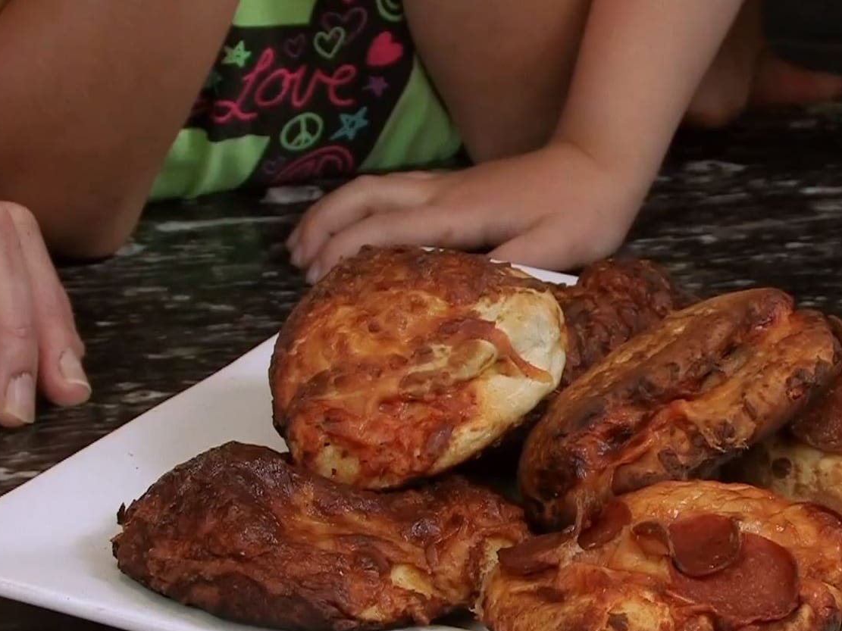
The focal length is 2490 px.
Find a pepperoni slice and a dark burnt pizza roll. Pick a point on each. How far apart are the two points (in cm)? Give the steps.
Pepperoni slice: pixel (746, 586), depth ≈ 66.1 cm
Dark burnt pizza roll: pixel (311, 545), depth ≈ 69.3 cm
Offset in the image plane ≈ 11.9 cm
Depth offset = 69.3 - 66.1 = 3.2 cm
Distance = √(offset in the image plane² + depth offset²) = √(11.9² + 3.2²) = 12.3 cm
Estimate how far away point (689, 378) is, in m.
0.718
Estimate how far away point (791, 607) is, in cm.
65.7
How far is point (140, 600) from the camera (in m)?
0.703
